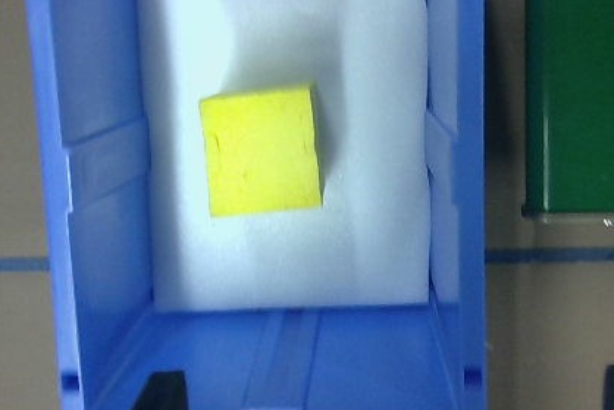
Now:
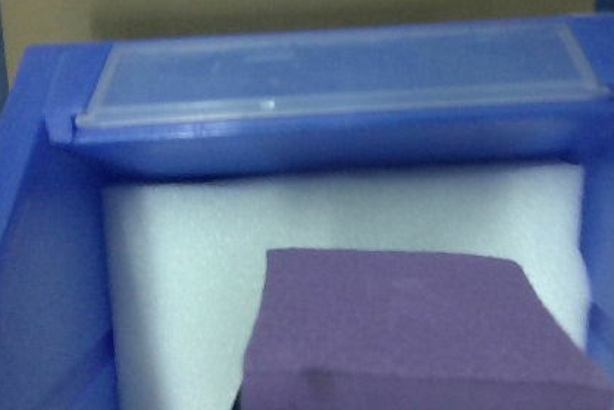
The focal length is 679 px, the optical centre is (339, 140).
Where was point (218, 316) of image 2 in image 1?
out of view
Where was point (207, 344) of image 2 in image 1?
out of view
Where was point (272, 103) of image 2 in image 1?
out of view
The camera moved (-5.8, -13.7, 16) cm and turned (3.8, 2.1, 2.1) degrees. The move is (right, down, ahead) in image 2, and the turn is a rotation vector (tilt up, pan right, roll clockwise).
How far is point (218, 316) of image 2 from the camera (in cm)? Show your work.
In image 1: out of view, so can't triangulate
Depth: about 24.4 cm
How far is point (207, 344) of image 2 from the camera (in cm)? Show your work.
In image 1: out of view, so can't triangulate
Depth: about 24.6 cm
